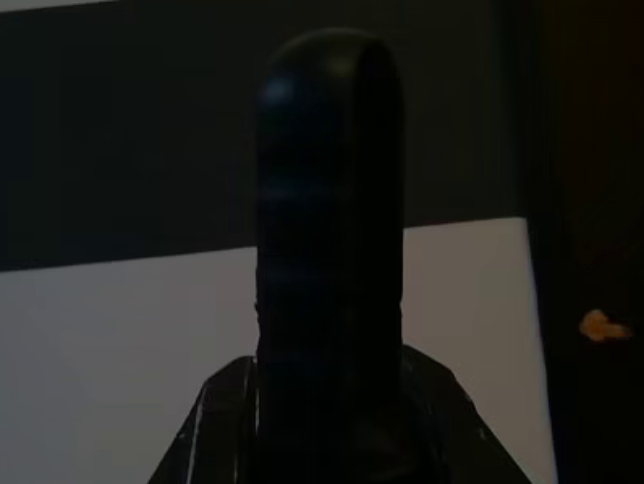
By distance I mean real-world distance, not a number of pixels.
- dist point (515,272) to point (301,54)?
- 0.407 m
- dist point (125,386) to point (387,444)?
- 0.384 m
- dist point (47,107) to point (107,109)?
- 0.040 m
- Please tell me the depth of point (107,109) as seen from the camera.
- 0.430 m
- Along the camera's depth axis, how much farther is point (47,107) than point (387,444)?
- 0.353 m
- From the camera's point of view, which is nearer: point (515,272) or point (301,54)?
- point (301,54)
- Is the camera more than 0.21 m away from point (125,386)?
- yes
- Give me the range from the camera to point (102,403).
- 0.423 m
